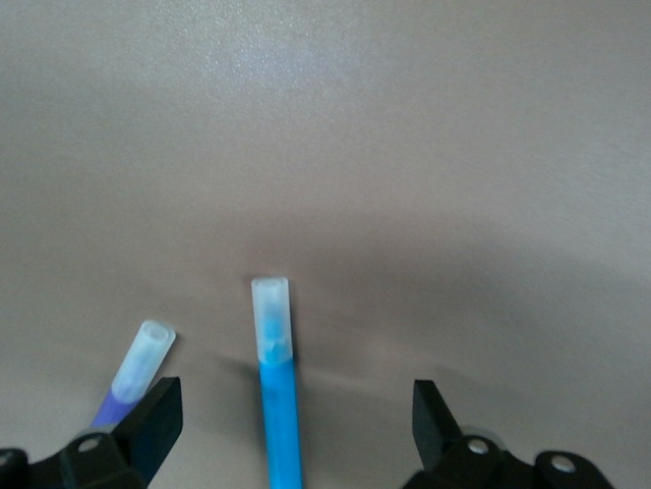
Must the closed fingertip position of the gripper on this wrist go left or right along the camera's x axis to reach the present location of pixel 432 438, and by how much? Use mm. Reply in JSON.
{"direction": "right", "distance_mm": 43}

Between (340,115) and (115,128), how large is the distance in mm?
94

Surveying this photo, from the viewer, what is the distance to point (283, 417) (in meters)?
0.179

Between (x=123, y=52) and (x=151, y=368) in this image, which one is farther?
(x=151, y=368)

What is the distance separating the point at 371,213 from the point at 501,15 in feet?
0.289

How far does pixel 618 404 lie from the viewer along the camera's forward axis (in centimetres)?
17.7

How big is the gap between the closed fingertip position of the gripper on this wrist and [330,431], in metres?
0.041

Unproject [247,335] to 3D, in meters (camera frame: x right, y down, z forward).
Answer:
(-0.037, 0.041, 0.180)

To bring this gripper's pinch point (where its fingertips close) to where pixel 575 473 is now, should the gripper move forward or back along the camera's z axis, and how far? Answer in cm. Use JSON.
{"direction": "back", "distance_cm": 7.2}

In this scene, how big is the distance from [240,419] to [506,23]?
205mm

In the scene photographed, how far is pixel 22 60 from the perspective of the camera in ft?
0.521

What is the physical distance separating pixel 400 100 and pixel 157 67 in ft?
0.321

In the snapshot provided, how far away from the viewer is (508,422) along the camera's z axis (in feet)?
0.598

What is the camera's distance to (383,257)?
0.168m

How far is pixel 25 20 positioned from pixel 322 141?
0.127m

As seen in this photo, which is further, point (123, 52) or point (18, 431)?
point (18, 431)

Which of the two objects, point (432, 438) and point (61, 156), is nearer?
point (432, 438)

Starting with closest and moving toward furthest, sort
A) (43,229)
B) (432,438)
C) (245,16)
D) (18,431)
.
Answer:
(432,438)
(245,16)
(43,229)
(18,431)

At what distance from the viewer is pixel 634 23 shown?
144 millimetres

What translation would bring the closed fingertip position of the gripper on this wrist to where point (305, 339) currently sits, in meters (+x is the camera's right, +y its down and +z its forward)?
(0.001, -0.017, 0.015)

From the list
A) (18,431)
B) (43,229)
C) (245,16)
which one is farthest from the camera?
(18,431)

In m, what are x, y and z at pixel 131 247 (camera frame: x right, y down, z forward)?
(-0.087, 0.000, 0.174)

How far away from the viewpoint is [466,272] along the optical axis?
0.550 ft

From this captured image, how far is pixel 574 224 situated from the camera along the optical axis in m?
0.161

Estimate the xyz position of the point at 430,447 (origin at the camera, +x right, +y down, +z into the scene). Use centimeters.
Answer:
(3.2, 6.4, 12.3)

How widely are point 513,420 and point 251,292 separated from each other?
0.135 metres

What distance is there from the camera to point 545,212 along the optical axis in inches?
6.31
